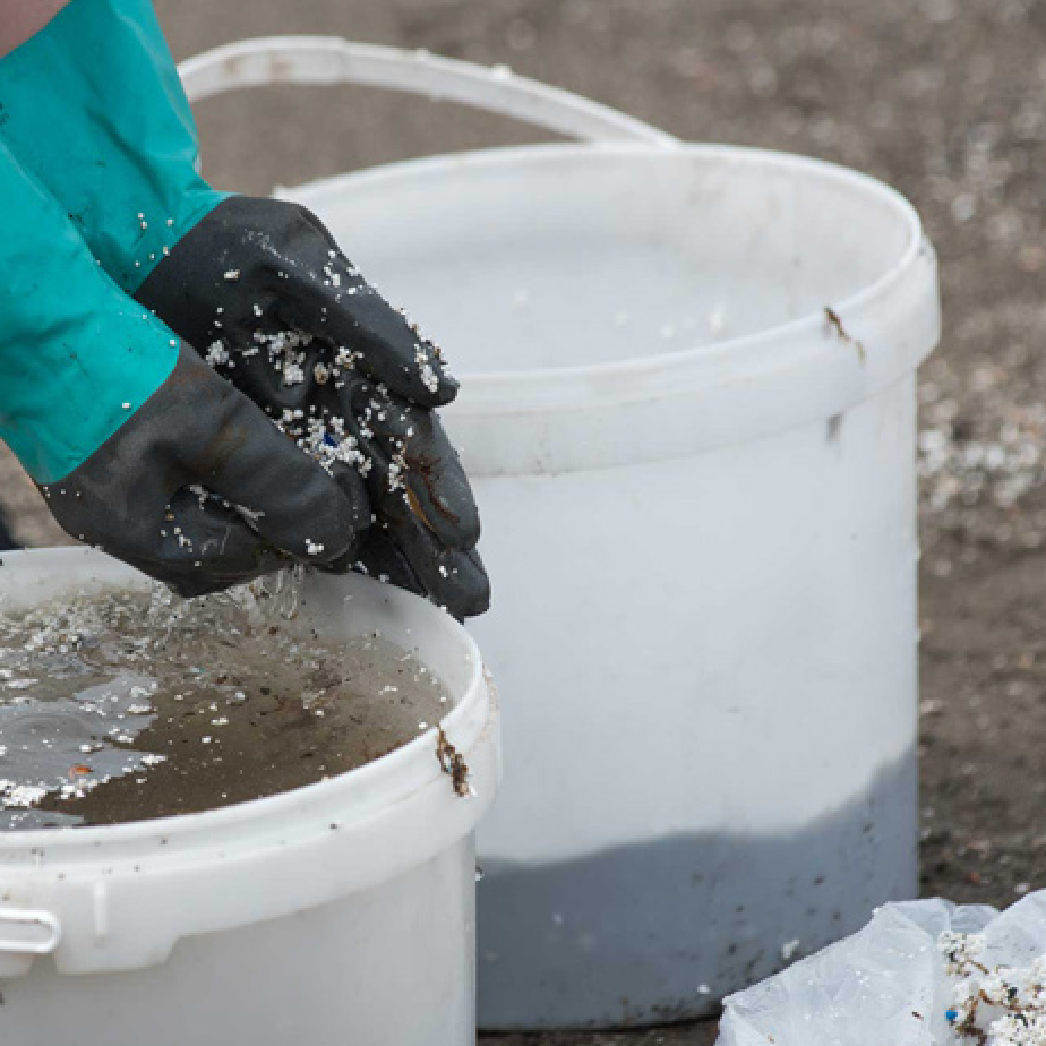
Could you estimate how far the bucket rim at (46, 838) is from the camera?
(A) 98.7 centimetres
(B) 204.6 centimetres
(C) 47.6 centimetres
A
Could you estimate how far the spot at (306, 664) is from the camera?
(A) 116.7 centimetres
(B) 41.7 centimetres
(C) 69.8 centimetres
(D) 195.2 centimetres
A
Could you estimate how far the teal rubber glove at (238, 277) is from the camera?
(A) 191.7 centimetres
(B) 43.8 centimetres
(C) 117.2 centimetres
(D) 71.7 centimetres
C
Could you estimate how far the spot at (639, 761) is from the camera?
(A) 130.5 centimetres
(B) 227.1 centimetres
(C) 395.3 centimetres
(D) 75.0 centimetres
A
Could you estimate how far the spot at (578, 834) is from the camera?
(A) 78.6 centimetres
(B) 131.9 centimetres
B
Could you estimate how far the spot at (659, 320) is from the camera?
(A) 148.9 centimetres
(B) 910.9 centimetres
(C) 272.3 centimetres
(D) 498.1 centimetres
A
